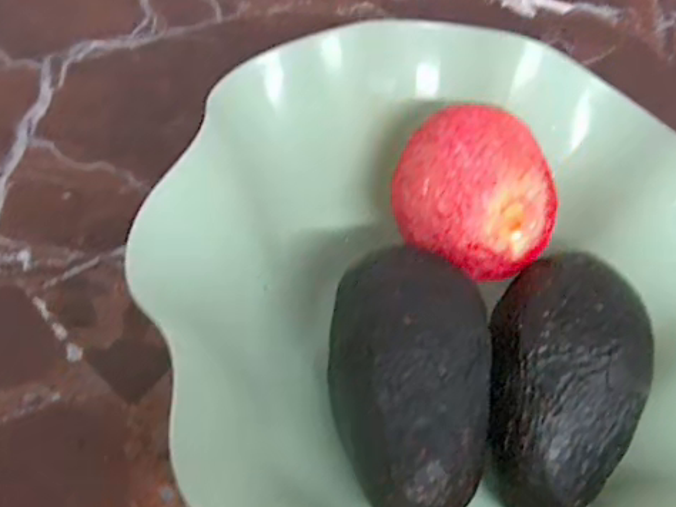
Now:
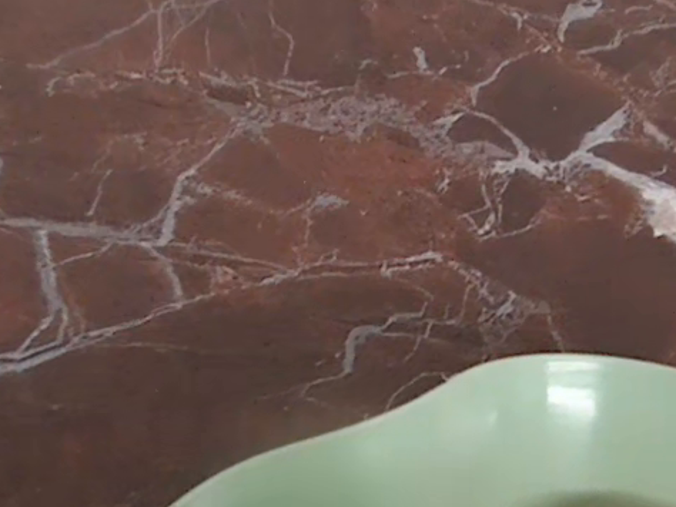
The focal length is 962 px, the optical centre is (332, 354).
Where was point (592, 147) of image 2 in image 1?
out of view
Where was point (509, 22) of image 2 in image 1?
out of view
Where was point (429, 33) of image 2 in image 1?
out of view
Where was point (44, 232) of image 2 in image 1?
out of view
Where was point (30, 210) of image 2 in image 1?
out of view
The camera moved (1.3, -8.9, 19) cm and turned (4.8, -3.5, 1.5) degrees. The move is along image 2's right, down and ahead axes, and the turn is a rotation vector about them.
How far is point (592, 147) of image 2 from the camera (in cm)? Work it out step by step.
Match in image 1: out of view, so can't triangulate
Estimated depth ≈ 29.8 cm
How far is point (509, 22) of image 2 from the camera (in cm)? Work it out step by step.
Match in image 1: out of view, so can't triangulate
Estimated depth ≈ 32.0 cm
